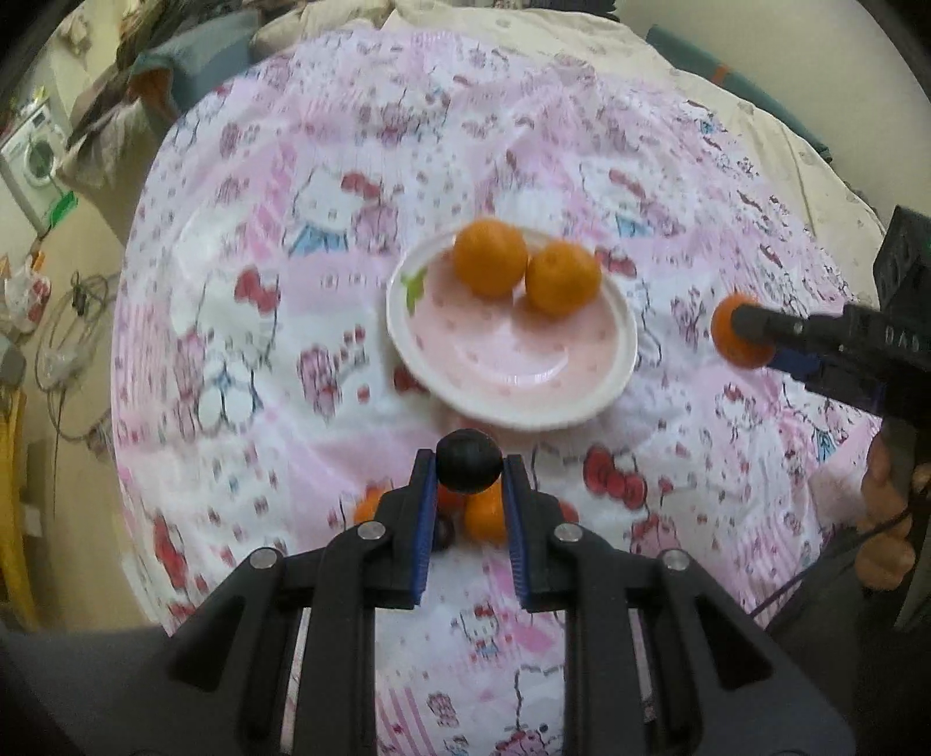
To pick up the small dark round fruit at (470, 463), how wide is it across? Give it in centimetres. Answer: 2.0 cm
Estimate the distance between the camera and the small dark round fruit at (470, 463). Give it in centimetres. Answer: 10.5 cm
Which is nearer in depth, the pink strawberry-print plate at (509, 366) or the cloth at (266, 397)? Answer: the cloth
